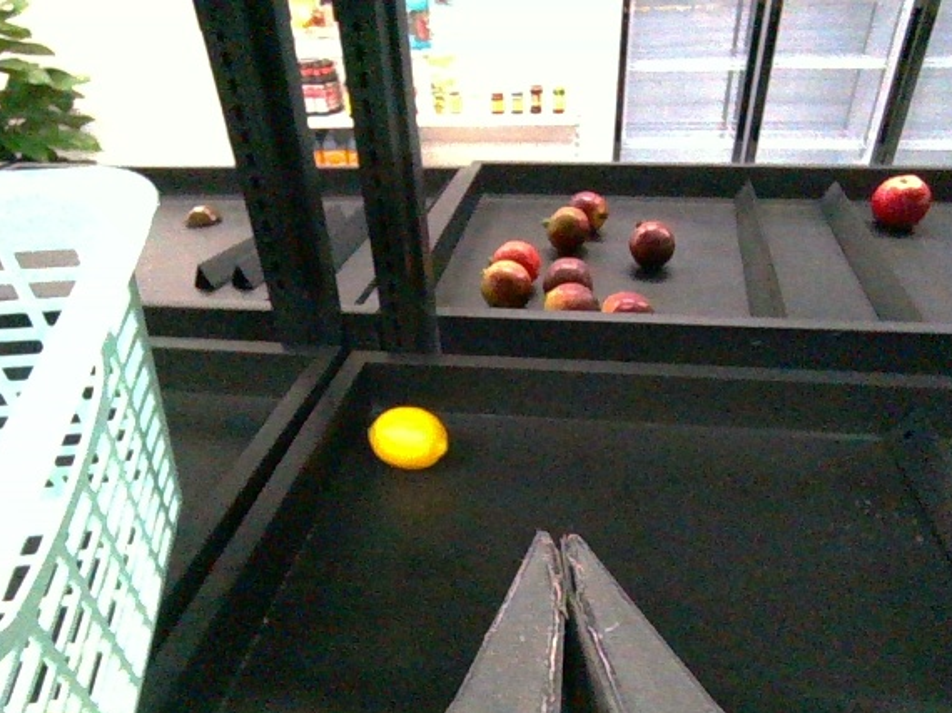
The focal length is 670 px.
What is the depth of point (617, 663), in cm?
7.2
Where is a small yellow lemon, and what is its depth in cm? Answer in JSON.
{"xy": [408, 434], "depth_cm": 76.4}
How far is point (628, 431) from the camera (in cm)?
82.5
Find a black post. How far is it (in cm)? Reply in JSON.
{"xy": [396, 134], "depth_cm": 73.7}
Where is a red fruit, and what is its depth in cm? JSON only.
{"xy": [901, 201], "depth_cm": 126.1}
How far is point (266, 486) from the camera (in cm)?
65.4
